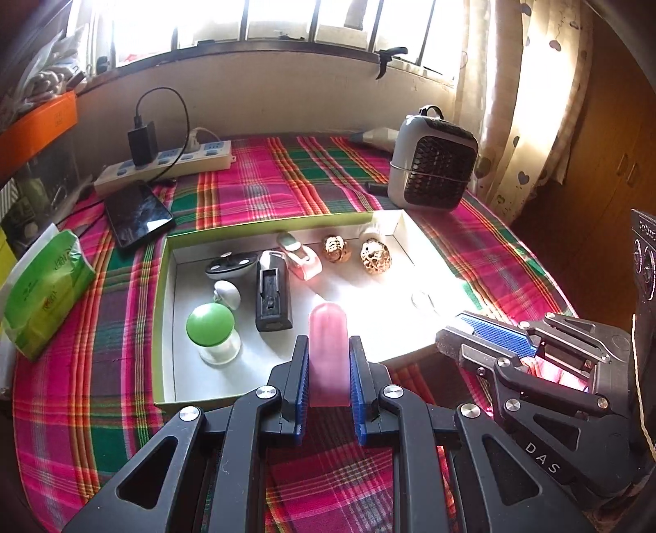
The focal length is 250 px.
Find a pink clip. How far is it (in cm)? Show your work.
Location: (301, 258)
Edge pixels: (277, 236), (316, 275)
Span in the image = √((316 − 277)² + (275 − 236)²) = 55 px
Physical span ≈ 5.0 cm
Distance from the camera = focal length × physical span ÷ span in the image = 250 × 5.0 ÷ 55 = 22.7 cm
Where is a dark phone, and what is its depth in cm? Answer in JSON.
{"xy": [137, 213], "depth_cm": 24.3}
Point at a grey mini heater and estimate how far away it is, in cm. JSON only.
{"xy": [433, 164], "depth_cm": 27.4}
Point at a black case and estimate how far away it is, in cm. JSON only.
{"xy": [273, 297], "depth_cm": 18.4}
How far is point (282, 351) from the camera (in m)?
0.178
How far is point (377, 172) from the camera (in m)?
0.403
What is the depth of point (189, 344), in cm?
16.6
